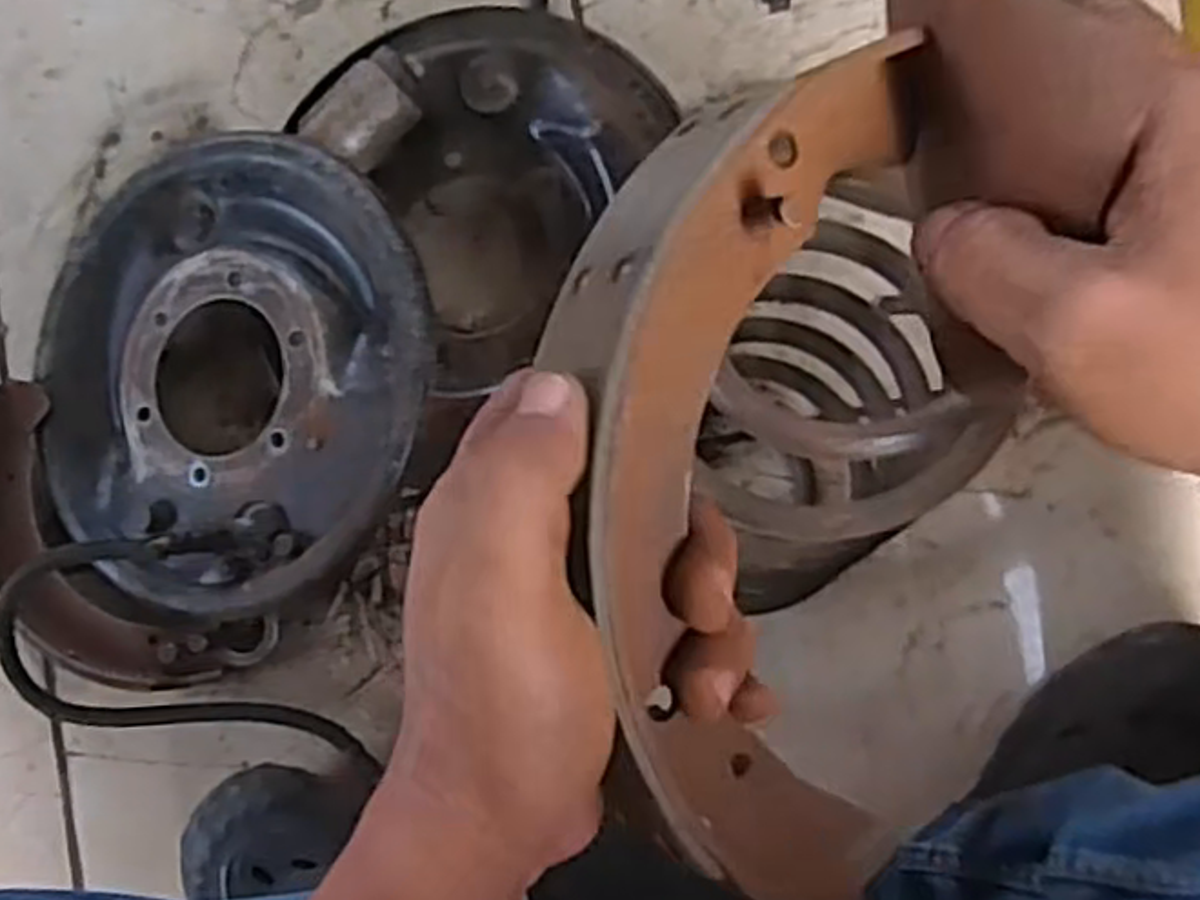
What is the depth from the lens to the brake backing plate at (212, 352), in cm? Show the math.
Edge pixels: (237, 132), (234, 624)
True size across the view ≈ 29.0 cm
Size in pixels = √((237 - 234)² + (624 - 132)²) = 492 px
Focal length ≈ 1180 px
Depth = focal length · true size / size in pixels = 1180 · 29.0 / 492 = 69.6 cm
